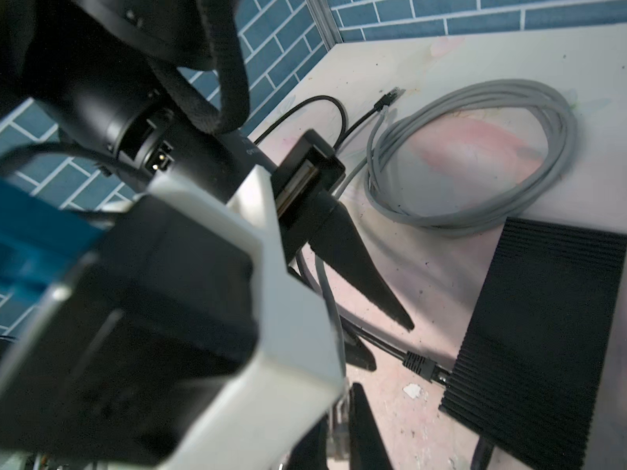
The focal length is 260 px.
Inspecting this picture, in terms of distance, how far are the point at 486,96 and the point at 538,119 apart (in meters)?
0.060

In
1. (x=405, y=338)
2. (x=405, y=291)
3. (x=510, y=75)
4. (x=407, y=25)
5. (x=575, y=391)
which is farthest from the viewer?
(x=407, y=25)

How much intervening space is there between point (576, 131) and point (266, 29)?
0.612 meters

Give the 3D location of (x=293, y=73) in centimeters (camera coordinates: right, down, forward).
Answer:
(-4.5, -37.0, 67.4)

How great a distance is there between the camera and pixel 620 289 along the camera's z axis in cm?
15.4

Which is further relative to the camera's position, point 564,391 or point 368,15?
point 368,15

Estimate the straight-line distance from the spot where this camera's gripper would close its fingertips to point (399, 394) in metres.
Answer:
0.128

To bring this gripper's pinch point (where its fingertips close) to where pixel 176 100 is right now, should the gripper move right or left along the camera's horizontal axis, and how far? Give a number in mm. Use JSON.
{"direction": "left", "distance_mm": 57}

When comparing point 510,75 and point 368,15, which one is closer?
point 510,75

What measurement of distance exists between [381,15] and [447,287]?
0.550 meters

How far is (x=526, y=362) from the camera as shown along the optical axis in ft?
0.463

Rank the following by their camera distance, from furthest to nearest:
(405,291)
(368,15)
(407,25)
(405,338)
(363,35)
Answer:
(363,35)
(368,15)
(407,25)
(405,291)
(405,338)

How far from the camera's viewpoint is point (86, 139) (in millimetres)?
121

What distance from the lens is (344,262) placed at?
120 millimetres

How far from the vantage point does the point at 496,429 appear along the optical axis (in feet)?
0.439

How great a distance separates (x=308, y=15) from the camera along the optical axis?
641 millimetres

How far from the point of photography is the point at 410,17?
486mm

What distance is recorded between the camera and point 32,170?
0.510 meters

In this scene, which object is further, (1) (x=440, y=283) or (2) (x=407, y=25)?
(2) (x=407, y=25)

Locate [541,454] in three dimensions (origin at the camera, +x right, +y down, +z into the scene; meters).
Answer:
(0.116, 0.104, 0.120)

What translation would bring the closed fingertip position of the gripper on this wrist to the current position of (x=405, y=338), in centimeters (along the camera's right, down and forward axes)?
(6.9, 2.6, 11.7)

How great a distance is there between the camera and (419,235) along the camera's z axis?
0.826 feet

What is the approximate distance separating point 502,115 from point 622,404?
25.9cm

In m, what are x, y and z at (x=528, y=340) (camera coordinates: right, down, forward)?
(0.129, 0.059, 0.146)

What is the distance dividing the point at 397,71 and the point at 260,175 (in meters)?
0.430

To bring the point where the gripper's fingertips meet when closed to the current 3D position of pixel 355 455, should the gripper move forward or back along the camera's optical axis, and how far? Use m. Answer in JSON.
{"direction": "back", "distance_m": 0.031}

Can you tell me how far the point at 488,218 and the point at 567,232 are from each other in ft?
0.206
